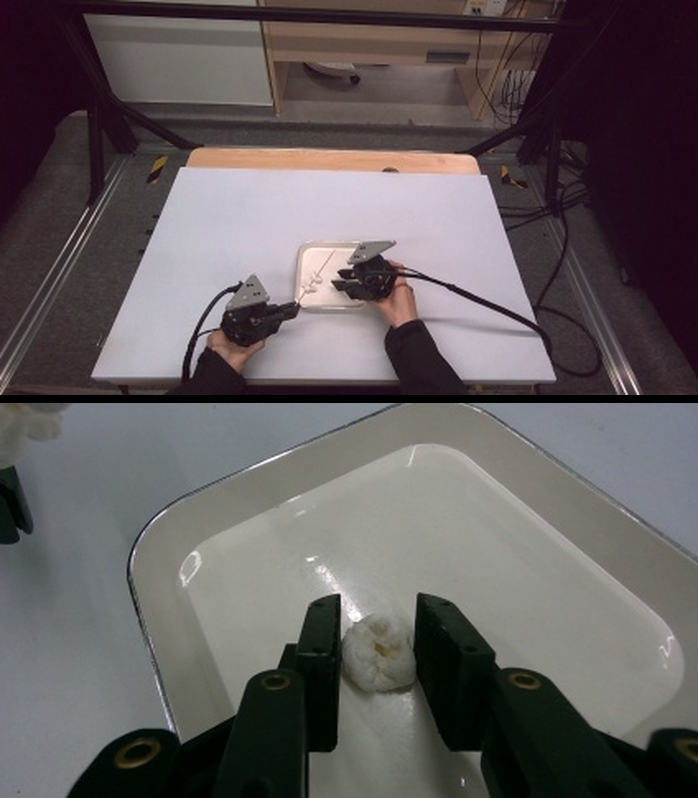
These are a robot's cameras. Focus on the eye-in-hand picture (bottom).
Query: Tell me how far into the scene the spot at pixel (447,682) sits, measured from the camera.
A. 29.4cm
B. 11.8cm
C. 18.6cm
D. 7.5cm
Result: D.
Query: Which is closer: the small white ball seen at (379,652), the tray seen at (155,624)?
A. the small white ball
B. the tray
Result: A.
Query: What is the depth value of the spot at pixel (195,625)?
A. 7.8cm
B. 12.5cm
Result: B.
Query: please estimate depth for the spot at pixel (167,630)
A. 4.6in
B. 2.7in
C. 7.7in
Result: A.
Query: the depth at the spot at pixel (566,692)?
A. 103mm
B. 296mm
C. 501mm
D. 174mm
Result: A.
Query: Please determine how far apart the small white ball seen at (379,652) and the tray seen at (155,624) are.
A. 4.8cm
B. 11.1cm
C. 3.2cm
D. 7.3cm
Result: D.
